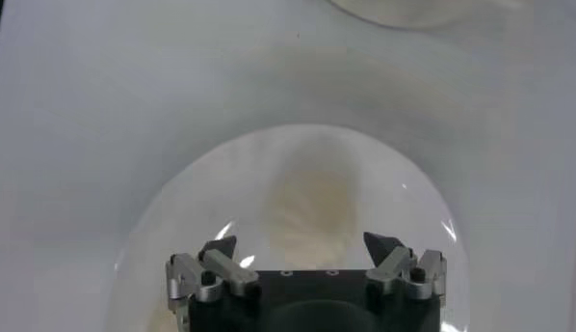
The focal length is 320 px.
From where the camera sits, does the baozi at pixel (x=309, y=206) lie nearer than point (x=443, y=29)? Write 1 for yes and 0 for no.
1
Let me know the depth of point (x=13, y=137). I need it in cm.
23 centimetres
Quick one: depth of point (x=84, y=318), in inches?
9 inches
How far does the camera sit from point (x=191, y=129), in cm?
26 centimetres
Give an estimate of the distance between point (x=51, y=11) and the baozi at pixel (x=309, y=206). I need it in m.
0.25 metres
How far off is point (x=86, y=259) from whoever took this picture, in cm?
24 centimetres
